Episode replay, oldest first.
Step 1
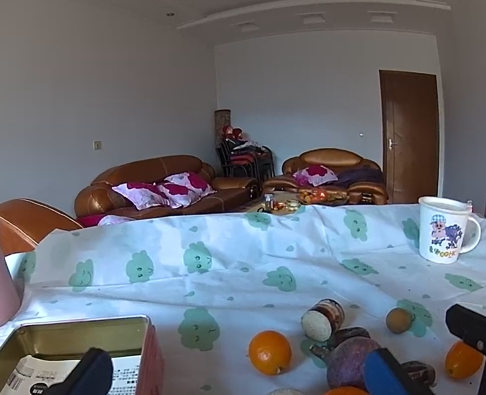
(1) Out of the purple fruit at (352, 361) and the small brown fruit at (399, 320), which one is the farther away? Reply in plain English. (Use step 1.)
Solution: For the purple fruit at (352, 361) versus the small brown fruit at (399, 320), the deeper object is the small brown fruit.
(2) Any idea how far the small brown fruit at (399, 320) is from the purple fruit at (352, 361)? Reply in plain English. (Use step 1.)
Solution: The 3D distance between the small brown fruit at (399, 320) and the purple fruit at (352, 361) comes to 0.4 ft.
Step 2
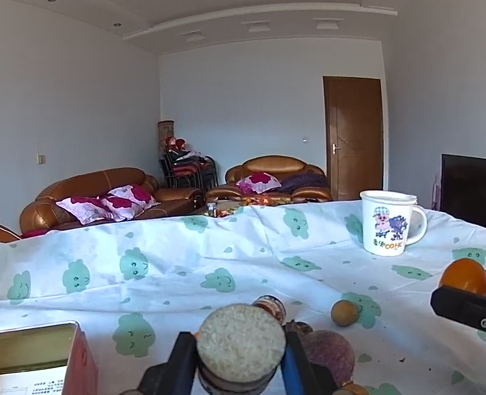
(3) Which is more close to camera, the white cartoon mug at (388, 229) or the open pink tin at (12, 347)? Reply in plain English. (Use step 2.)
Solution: Between the white cartoon mug at (388, 229) and the open pink tin at (12, 347), the one that comes first in depth is the open pink tin.
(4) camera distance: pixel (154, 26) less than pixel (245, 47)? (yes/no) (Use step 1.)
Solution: Yes.
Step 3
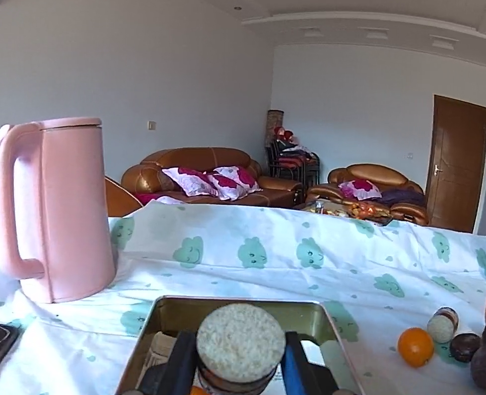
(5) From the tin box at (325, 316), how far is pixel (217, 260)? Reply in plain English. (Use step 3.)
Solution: The straight-line distance between the tin box at (325, 316) and pixel (217, 260) is 0.8 ft.
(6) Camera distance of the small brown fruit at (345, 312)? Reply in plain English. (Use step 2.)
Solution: The depth of the small brown fruit at (345, 312) is 0.9 ft.
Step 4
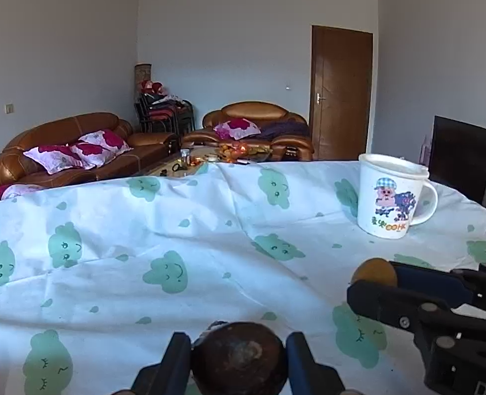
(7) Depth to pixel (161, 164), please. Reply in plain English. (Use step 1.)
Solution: The distance from the camera to pixel (161, 164) is 11.0 ft.
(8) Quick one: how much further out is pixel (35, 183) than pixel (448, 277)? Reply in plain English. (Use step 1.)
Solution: The additional distance from the camera to pixel (35, 183), beyond pixel (448, 277), is 5.9 ft.
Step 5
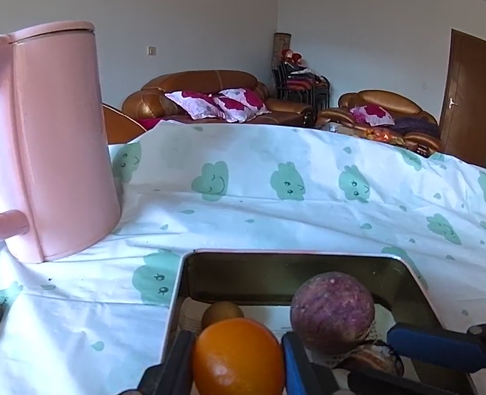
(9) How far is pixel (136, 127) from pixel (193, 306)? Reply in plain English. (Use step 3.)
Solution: Pixel (193, 306) lies at a distance from pixel (136, 127) of about 9.2 ft.
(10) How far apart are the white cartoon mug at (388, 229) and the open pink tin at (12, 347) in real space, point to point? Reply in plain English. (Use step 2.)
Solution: The actual distance between the white cartoon mug at (388, 229) and the open pink tin at (12, 347) is close to 1.7 ft.
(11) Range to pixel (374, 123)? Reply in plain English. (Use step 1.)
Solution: From where the picture was taken, pixel (374, 123) is about 13.3 ft away.
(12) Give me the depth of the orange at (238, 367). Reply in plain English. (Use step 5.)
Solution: From where the picture was taken, the orange at (238, 367) is about 0.3 ft away.
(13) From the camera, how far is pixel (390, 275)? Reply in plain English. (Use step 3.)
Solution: The estimated depth of pixel (390, 275) from the camera is 1.4 ft.
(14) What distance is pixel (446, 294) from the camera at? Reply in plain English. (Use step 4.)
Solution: The estimated depth of pixel (446, 294) from the camera is 0.4 ft.
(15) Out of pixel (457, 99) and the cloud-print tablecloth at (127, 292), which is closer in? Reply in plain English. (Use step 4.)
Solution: Of pixel (457, 99) and the cloud-print tablecloth at (127, 292), nearest the camera position is the cloud-print tablecloth at (127, 292).
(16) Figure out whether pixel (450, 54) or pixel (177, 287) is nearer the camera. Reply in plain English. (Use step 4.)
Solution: Of pixel (177, 287) and pixel (450, 54), the lower depth value goes to pixel (177, 287).
